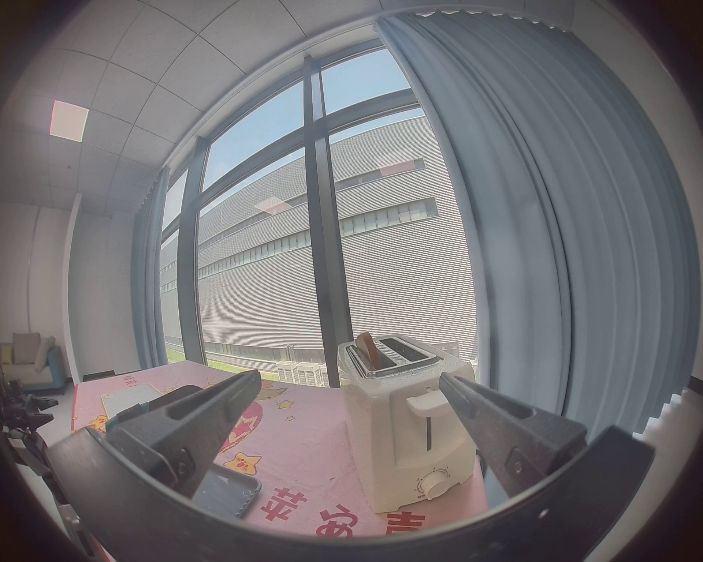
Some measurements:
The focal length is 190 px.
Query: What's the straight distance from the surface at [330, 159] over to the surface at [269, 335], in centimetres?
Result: They're about 94.1 centimetres apart.
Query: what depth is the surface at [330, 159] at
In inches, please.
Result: Roughly 31.9 inches from the viewpoint.
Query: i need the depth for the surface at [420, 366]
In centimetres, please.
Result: That's 17.3 centimetres.
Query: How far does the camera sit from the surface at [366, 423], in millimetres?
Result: The camera is 138 millimetres from the surface at [366, 423].
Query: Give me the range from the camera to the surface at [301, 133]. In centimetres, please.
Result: Close to 82.2 centimetres.
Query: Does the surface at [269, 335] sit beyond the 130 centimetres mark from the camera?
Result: No
